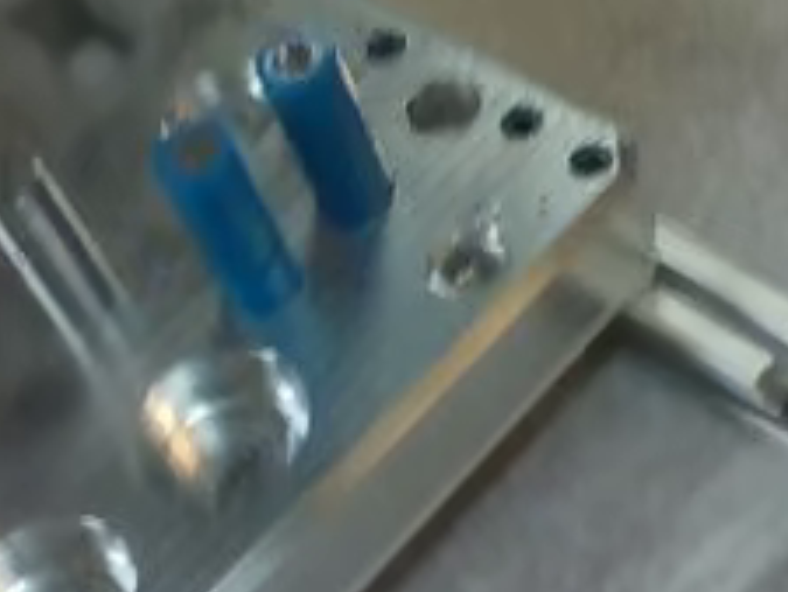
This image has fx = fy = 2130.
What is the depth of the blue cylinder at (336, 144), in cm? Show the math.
Physical size ~ 4.4 cm
Edges: (284, 39), (373, 217)
Apparent size = sqrt((373 - 284)**2 + (217 - 39)**2) = 199 px
Distance = focal length * physical size / apparent size = 2130 * 4.4 / 199 = 47.1 cm
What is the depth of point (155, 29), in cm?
51.6
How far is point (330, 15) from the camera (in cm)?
50.6
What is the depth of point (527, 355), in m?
0.468
